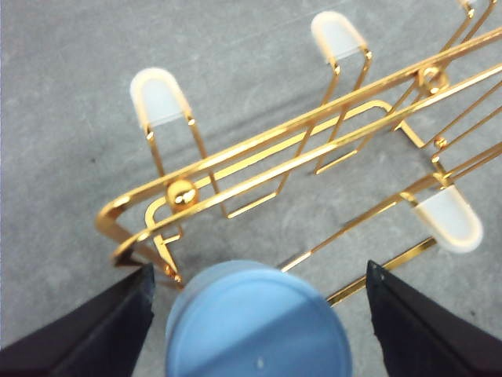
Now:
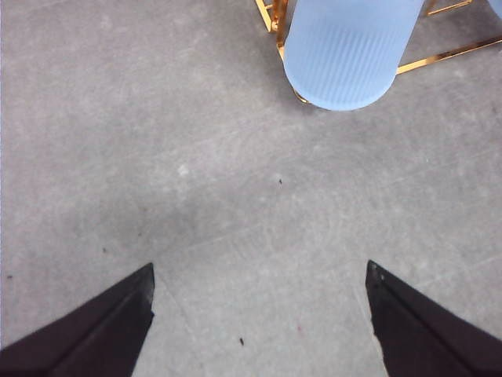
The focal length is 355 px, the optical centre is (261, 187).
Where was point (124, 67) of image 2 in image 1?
out of view
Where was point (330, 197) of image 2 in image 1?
out of view
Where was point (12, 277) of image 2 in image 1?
out of view
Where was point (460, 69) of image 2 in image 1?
hidden
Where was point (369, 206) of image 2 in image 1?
out of view
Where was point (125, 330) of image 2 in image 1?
on the gripper
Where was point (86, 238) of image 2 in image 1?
out of view
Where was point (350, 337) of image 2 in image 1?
out of view
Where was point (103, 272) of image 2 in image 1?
out of view
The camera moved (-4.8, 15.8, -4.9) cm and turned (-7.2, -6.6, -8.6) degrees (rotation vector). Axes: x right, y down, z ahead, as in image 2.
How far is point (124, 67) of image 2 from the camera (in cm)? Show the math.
In image 1: out of view, so can't triangulate
Depth by eye ≈ 31.2 cm
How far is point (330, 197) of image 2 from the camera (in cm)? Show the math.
In image 1: out of view, so can't triangulate
Depth by eye ≈ 28.8 cm
